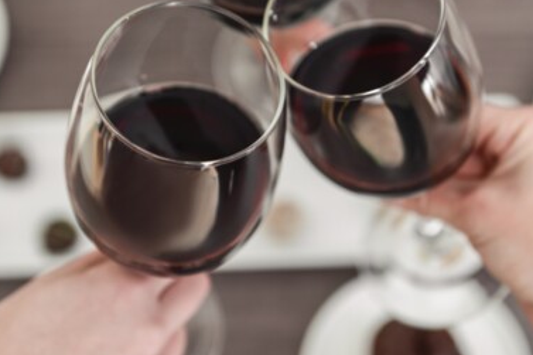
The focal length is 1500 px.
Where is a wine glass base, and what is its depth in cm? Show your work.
Pixel: (426, 270)
Opposite edges: (371, 234), (482, 309)
Size in the image = sqrt((482 - 371)^2 + (309 - 234)^2) = 134 px
True size: about 6.1 cm
Distance from the camera = focal length * true size / size in the image = 1500 * 6.1 / 134 = 68.3 cm
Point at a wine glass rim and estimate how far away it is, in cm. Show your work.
Pixel: (219, 13)
Opposite edges: (92, 54), (283, 109)
Size in the image = sqrt((283 - 92)^2 + (109 - 54)^2) = 199 px
True size: about 6.6 cm
Distance from the camera = focal length * true size / size in the image = 1500 * 6.6 / 199 = 49.7 cm
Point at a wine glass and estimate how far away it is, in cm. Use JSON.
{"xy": [388, 111], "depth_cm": 49.3}
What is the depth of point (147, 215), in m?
0.502
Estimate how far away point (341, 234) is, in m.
0.679
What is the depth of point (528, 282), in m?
0.564
